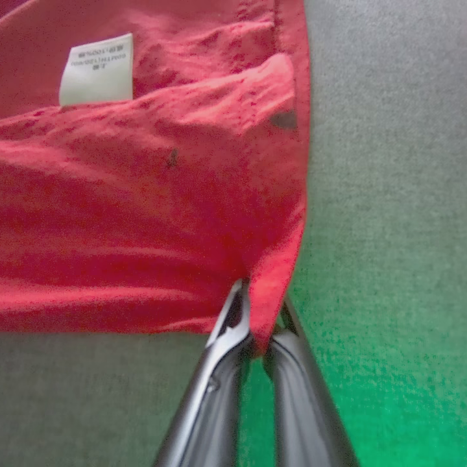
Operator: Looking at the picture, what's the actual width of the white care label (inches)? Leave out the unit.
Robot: 1
